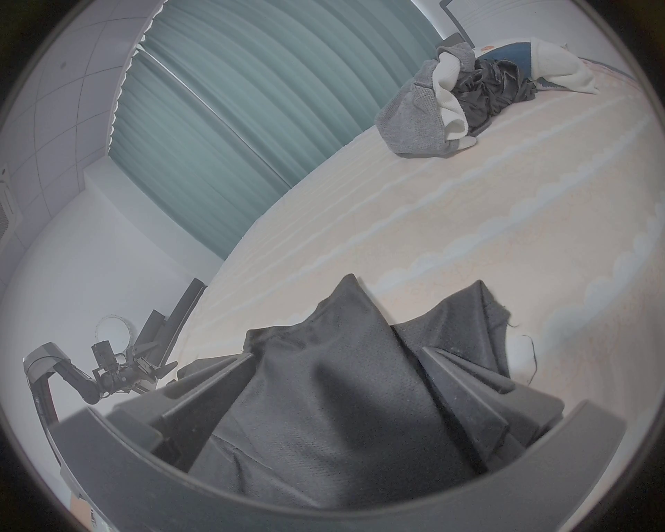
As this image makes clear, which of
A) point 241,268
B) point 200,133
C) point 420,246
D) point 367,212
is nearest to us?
point 420,246

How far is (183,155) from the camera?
1.326 m

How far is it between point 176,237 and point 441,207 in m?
2.824

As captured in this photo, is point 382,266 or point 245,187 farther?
point 245,187

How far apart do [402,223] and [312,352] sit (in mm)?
142

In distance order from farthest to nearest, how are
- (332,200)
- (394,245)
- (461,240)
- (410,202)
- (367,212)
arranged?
(332,200)
(367,212)
(410,202)
(394,245)
(461,240)

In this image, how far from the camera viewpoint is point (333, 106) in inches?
41.64

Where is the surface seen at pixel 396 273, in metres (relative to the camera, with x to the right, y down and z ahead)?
(0.051, 0.006, 0.137)

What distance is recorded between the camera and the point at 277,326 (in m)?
0.185

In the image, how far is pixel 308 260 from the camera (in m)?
0.255

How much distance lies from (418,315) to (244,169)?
1.876 meters

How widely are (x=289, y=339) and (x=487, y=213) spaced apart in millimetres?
197

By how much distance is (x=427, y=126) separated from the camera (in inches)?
7.08

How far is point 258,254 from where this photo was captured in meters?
0.516

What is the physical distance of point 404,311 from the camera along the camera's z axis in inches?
4.40

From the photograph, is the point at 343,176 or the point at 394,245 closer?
the point at 394,245

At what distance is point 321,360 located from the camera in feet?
0.383

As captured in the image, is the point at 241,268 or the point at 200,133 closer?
the point at 241,268

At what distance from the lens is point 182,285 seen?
1.924 m

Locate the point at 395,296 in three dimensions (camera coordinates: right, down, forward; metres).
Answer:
(0.045, 0.022, 0.124)

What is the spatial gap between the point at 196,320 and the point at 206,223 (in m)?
1.841

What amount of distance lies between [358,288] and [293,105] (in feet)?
5.149

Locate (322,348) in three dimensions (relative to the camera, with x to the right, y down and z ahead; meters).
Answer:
(-0.007, 0.061, 0.125)
